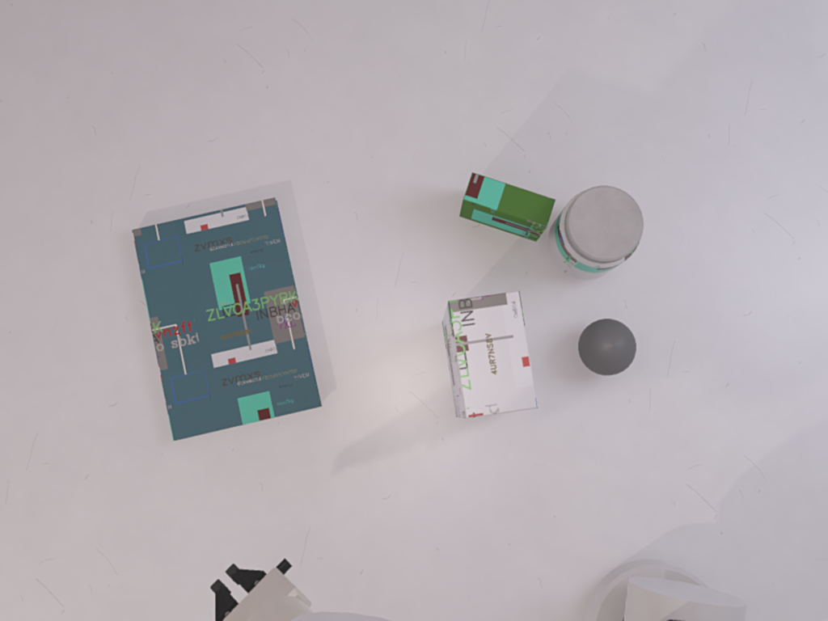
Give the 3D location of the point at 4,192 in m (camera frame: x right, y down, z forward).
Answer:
(-0.432, -0.125, 0.879)

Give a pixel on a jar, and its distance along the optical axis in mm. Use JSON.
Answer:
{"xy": [595, 232], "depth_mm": 771}

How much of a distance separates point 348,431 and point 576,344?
0.820 feet

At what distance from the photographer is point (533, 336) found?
860 millimetres

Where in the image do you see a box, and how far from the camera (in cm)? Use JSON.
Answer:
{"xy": [488, 356], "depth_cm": 68.7}

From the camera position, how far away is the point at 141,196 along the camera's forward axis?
2.882 ft

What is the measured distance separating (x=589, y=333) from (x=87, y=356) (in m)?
0.510

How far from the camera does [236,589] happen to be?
0.830 meters

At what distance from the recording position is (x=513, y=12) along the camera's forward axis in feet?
2.959

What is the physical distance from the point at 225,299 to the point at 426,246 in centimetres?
21.5

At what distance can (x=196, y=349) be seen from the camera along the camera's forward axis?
0.846m

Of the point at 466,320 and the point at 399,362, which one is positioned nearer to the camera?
the point at 466,320

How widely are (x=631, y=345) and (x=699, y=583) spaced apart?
0.235m

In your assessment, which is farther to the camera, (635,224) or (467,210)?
(467,210)

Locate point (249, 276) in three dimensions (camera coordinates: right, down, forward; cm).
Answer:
(-16.9, -3.5, 85.5)

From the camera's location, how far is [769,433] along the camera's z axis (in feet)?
2.779

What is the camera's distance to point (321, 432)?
84.8 centimetres

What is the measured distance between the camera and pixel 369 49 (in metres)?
0.897

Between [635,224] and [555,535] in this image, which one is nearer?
[635,224]
